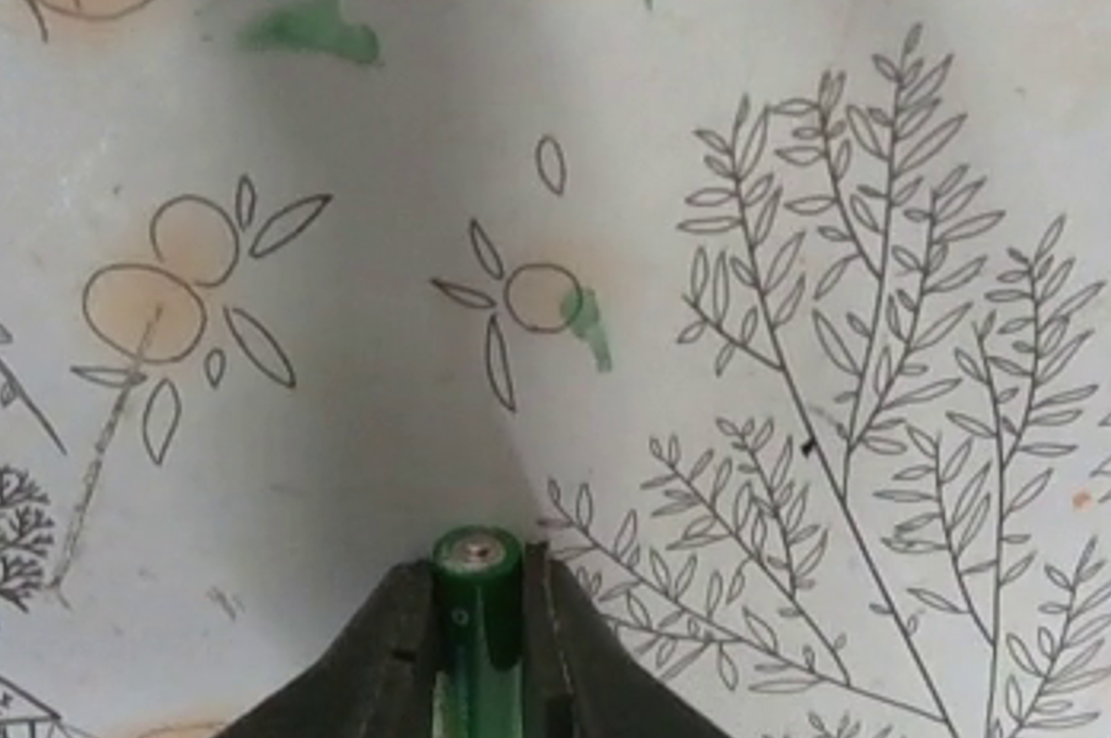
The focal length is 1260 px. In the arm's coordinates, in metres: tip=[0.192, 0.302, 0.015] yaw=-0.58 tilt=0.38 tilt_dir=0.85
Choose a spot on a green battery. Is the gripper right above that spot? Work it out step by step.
Green battery: pixel (475, 561)
Going straight down, the gripper lands at: (476, 584)
Error right in the image ≈ 0.000 m
Error up in the image ≈ 0.007 m
Image right, in the arm's axes = (cos(yaw), sin(yaw)) = (cos(-0.58), sin(-0.58)) = (0.836, -0.548)
Image up, in the arm's axes = (-sin(yaw), cos(yaw)) = (0.548, 0.836)
Move = error right × image right + error up × image up = 0.000 × (0.836, -0.548) + 0.007 × (0.548, 0.836) = (0.004, 0.006) m
Target = tip + move = (0.192, 0.302) + (0.004, 0.006) = (0.196, 0.308) m
Distance to move = √(0.004² + 0.006²) = 0.007 m
Lined up (within 0.02 m)? 0.007 < 0.02, so yes
